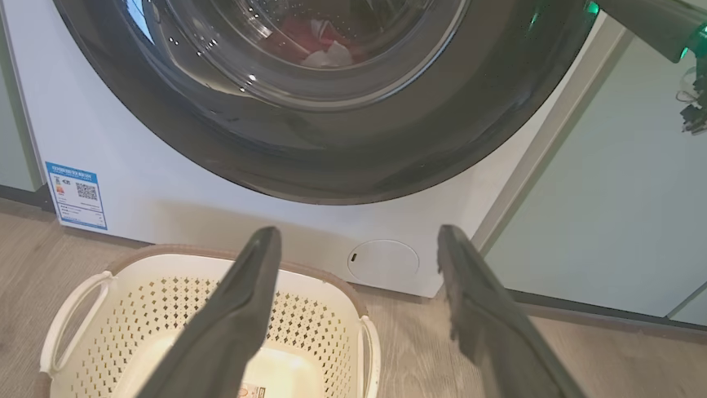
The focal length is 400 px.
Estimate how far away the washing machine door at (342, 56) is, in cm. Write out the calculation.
Actual span ~ 48.0 cm
Endpoints: (85, 56), (574, 56)
Apparent span = 574 - 85 = 489 px
Depth = focal length * actual span / apparent span = 400 * 48.0 / 489 = 39.3 cm
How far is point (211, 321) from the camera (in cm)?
7.7
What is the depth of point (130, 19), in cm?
39.7
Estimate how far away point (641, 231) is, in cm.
59.4
